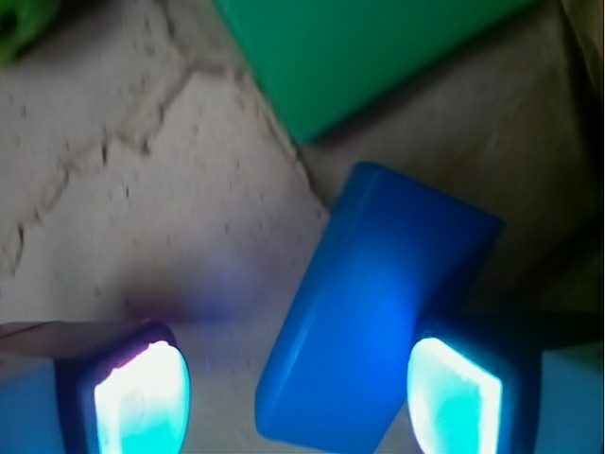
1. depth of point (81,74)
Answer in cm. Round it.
Close to 7cm.
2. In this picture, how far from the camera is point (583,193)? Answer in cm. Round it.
The depth is 8cm.
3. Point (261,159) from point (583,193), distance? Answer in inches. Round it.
It comes to 4in.
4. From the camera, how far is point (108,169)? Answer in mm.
77mm.
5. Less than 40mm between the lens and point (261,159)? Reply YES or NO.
NO
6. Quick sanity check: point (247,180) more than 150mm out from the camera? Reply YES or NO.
NO
